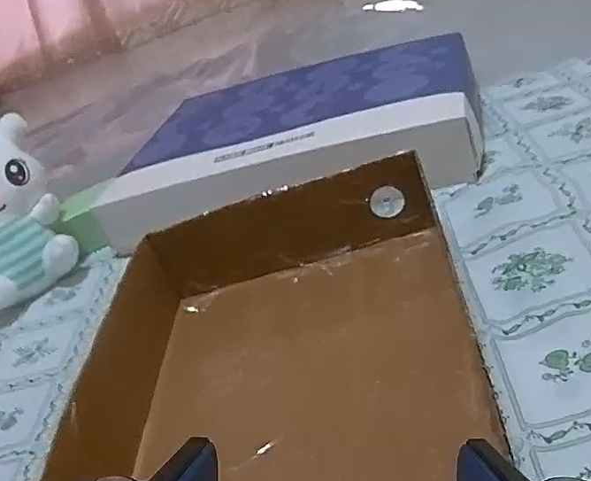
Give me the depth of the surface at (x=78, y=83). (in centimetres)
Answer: Somewhere near 185.2 cm.
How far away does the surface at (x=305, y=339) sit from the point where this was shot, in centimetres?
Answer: 42.4 cm.
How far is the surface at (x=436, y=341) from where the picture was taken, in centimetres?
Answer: 37.8 cm or so.
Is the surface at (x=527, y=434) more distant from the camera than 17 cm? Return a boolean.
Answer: True
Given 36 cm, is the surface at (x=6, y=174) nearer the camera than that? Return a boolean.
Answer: False
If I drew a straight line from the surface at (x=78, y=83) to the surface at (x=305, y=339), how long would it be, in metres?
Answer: roughly 1.654 m
